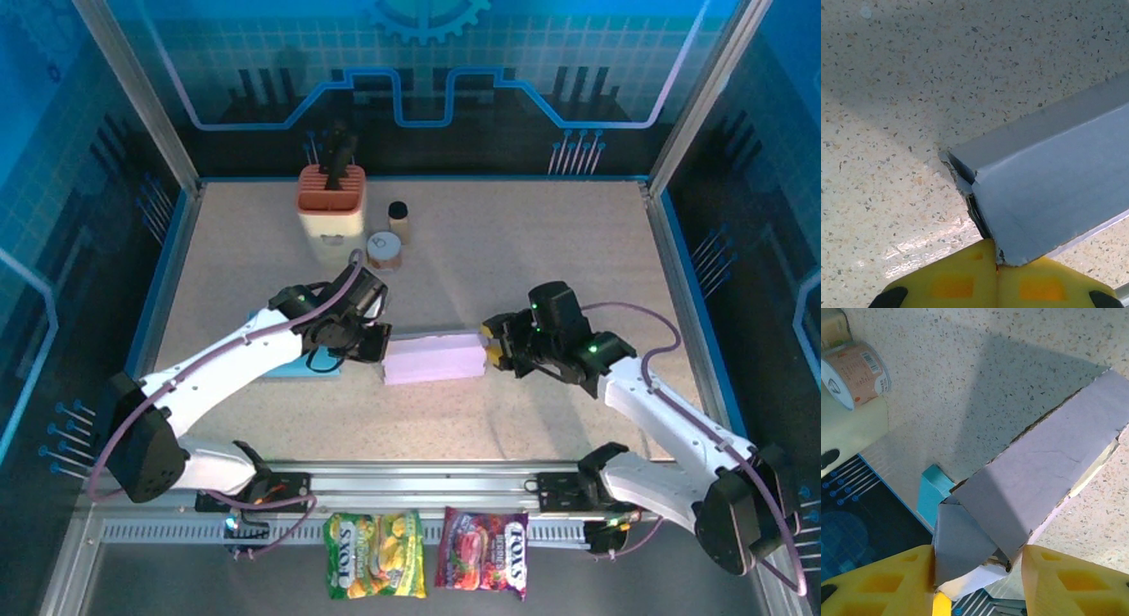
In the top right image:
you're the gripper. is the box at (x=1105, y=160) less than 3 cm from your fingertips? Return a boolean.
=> False
